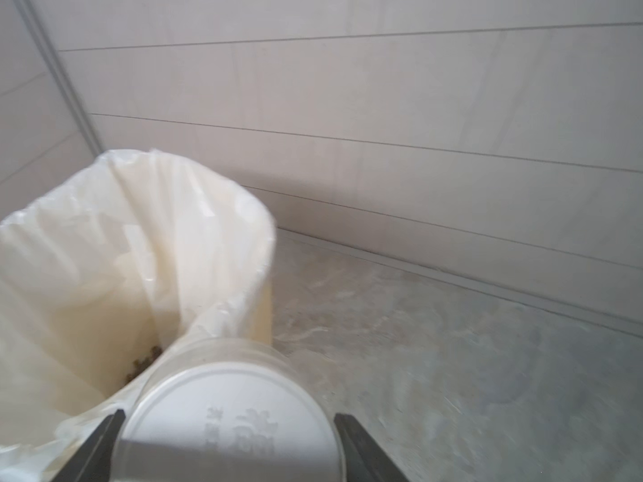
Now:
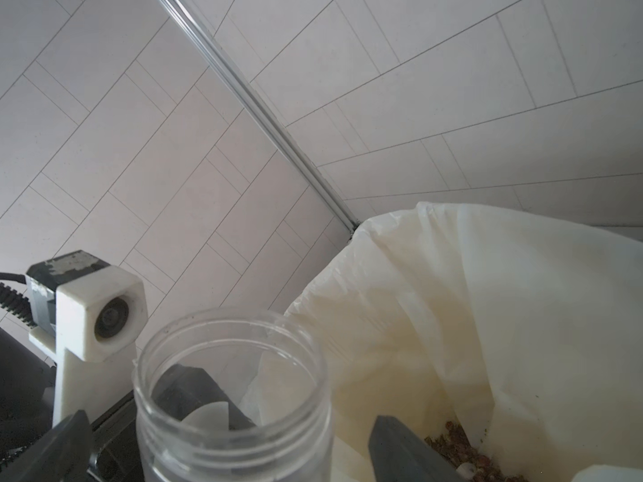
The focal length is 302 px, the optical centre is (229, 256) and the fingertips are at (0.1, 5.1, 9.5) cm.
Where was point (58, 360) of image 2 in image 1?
out of view
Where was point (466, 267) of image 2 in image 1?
[176, 215]
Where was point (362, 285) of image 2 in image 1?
[95, 209]
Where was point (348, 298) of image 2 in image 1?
[79, 219]
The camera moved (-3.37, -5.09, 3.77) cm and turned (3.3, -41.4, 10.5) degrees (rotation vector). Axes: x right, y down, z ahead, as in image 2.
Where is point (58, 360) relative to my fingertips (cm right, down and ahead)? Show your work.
Same point in image 1: out of view, so can't triangulate
Estimated depth: about 14.3 cm
Right of the camera: about -8.1 cm
Down from the camera: about 4.6 cm
From the fingertips = (right, down, depth) - fingertips = (-8.1, 4.6, 14.3) - (0.1, 5.1, 9.5) = (-8.2, -0.5, 4.8) cm
Between the fingers? no
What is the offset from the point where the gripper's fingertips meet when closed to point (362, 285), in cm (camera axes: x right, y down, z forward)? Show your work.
Same point in image 1: (95, 209)
Lens distortion: small, but non-square pixels can throw off triangulation
Estimated depth: about 31.4 cm
Right of the camera: about 13.9 cm
Down from the camera: about 2.8 cm
From the fingertips = (right, down, depth) - fingertips = (13.9, 2.8, 31.4) - (0.1, 5.1, 9.5) = (13.8, -2.3, 21.9) cm
Between the fingers? no
